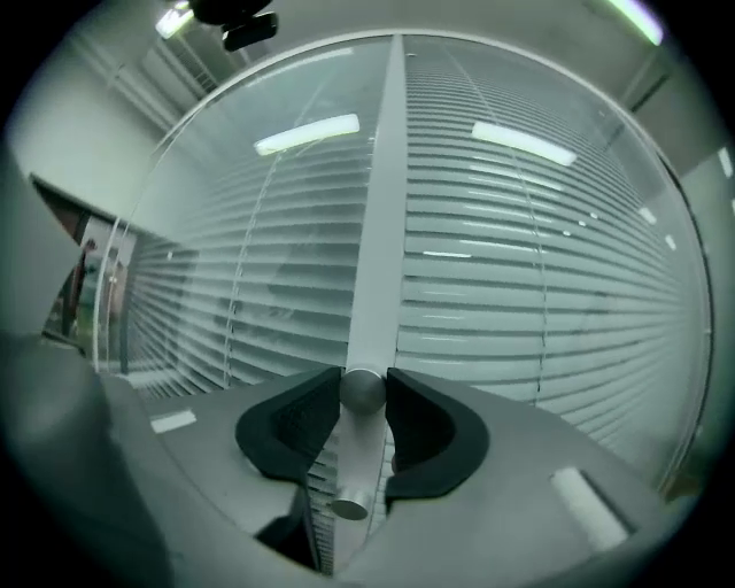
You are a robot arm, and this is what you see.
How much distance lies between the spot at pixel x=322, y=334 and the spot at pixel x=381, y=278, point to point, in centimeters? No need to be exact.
Roughly 8 cm in a straight line.
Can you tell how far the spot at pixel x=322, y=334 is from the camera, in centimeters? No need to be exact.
Roughly 15 cm.
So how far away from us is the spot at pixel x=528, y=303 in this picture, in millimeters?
I'd say 126 mm.
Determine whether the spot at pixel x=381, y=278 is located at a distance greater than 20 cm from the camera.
no
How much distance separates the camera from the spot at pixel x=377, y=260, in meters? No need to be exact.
Depth: 0.12 m.
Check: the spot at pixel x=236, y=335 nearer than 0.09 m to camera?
no
